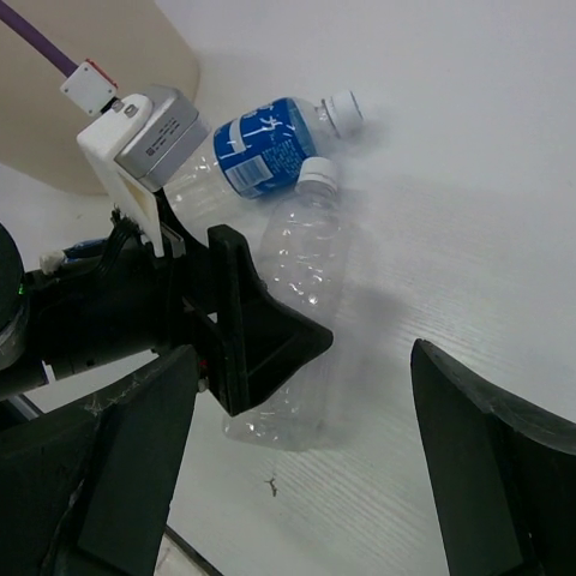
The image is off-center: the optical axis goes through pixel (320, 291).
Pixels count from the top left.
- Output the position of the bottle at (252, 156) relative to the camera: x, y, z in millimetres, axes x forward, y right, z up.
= (369, -53, 105)
